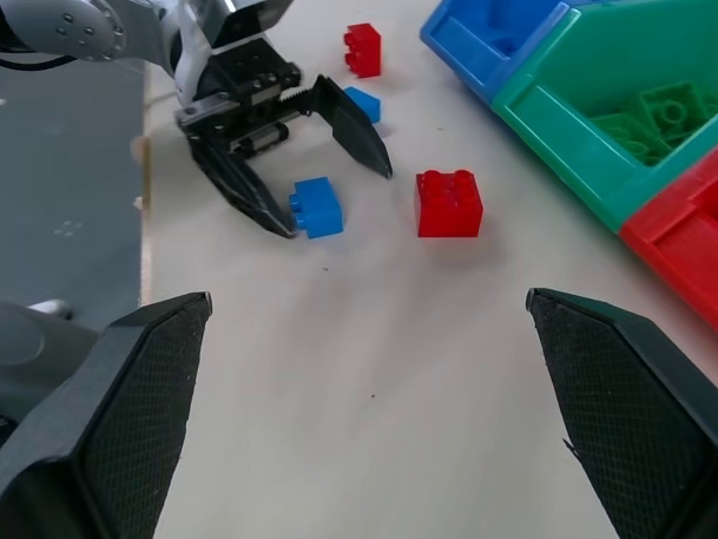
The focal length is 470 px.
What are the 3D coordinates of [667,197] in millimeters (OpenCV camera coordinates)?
(131, -31, 198)

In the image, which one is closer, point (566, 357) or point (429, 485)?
point (566, 357)

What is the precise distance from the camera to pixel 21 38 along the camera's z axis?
9.97 inches

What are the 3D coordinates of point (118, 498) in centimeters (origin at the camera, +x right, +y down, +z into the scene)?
(-3.2, 3.0, 6.1)

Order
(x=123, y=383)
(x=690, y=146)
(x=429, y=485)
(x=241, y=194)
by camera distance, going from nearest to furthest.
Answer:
(x=123, y=383) < (x=429, y=485) < (x=690, y=146) < (x=241, y=194)

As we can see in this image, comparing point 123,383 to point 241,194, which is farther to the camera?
point 241,194

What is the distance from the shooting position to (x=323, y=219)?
0.805 ft

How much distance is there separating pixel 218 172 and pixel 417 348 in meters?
0.14

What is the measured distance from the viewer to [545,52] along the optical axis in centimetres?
26.4

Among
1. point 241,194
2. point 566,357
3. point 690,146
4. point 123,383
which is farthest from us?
point 241,194

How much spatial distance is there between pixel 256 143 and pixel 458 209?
0.14 meters

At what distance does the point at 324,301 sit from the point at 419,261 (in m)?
0.05

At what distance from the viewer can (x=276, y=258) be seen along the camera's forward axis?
0.792ft

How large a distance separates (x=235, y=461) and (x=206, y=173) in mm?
157

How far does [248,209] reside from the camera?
9.83 inches

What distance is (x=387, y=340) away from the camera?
0.21 metres

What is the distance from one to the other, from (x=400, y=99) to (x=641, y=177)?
0.19 meters

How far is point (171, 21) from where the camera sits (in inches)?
10.15

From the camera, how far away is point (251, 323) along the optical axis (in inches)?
8.47

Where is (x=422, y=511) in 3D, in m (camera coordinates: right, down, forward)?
(0.022, 0.082, 0.159)

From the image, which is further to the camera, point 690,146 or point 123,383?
point 690,146

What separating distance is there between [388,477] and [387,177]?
173 millimetres

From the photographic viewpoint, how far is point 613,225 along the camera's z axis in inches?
8.55
